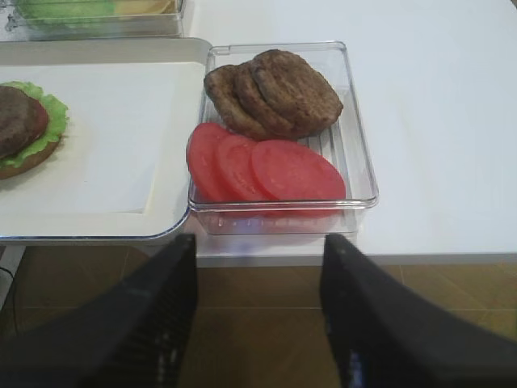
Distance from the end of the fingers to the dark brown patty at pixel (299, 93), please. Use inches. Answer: approx 9.7 in
